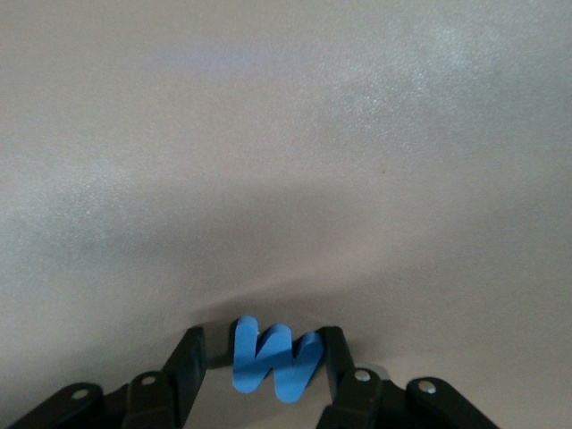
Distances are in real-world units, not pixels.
<question>Next, the distance between pixel (401, 68) and pixel (388, 276).</question>
<answer>~8cm</answer>
<question>how far between pixel (96, 18) and pixel (39, 85)</question>
<answer>~3cm</answer>
<question>So how far away from us is pixel (498, 44) in this picture?</question>
<answer>~13cm</answer>
<question>How far does the camera sit from pixel (437, 51)?</question>
<answer>~13cm</answer>
<question>Estimate depth: pixel (96, 18).</question>
<answer>~13cm</answer>
<question>At what distance from the camera does pixel (355, 153) appear?</question>
<answer>~14cm</answer>
<question>Range to pixel (401, 68)?</question>
<answer>~13cm</answer>
